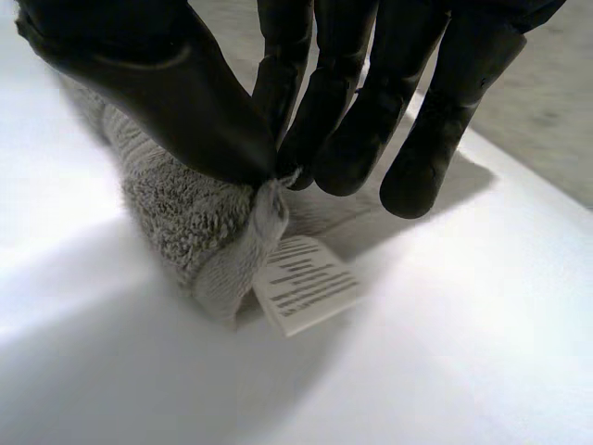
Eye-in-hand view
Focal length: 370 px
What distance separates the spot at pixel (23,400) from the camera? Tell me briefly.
Roughly 84 mm.
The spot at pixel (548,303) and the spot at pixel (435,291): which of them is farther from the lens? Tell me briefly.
The spot at pixel (548,303).
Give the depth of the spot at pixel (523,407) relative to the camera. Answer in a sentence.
It's 153 mm away.
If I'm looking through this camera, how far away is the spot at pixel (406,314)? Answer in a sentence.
The spot at pixel (406,314) sits about 163 mm away.
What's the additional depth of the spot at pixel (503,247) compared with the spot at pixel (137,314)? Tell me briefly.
About 157 mm.
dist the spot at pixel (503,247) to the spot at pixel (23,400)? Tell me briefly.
Looks like 284 mm.
